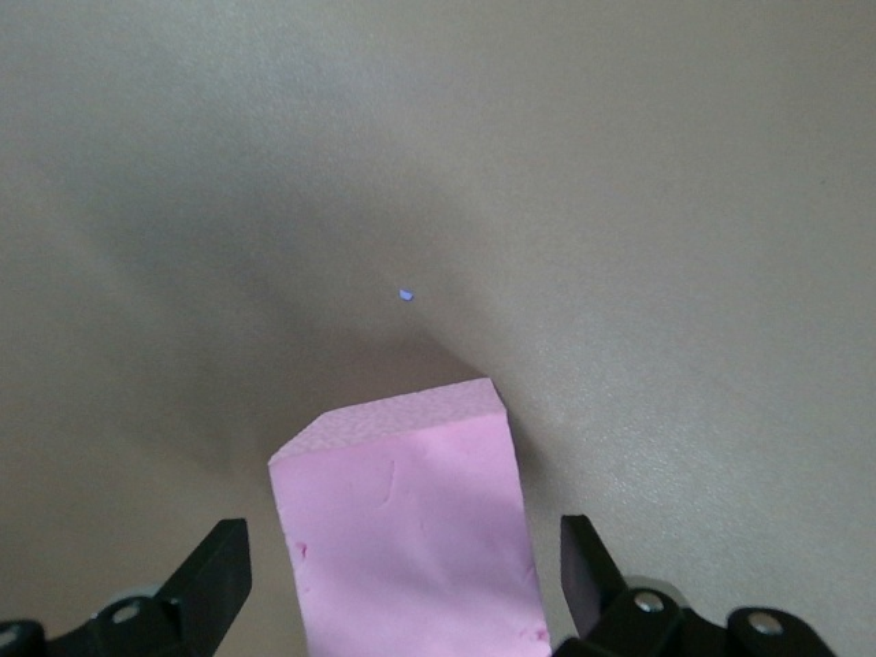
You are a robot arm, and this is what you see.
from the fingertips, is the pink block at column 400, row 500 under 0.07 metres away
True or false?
true
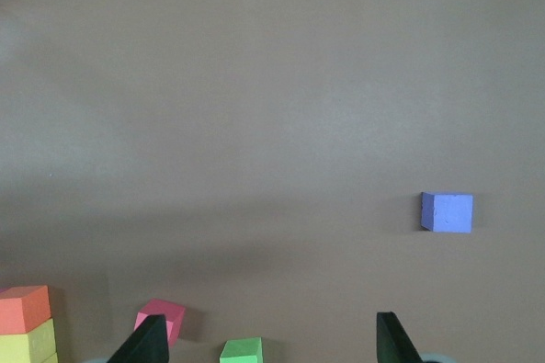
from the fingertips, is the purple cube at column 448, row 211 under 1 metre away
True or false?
true
